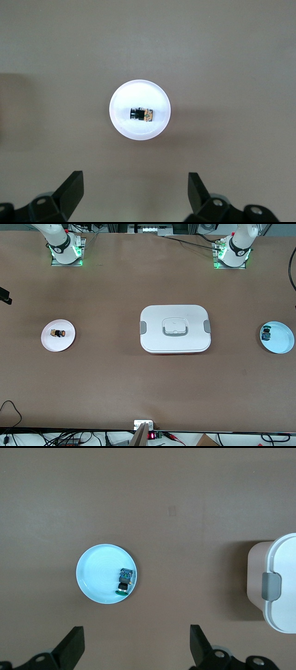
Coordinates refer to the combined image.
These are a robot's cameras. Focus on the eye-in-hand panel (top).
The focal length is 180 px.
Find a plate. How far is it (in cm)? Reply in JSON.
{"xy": [139, 131], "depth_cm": 56.3}
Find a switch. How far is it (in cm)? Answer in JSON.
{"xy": [141, 113], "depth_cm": 52.6}
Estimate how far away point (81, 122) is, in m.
0.574
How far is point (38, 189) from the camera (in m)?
0.626
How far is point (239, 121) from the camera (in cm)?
54.9
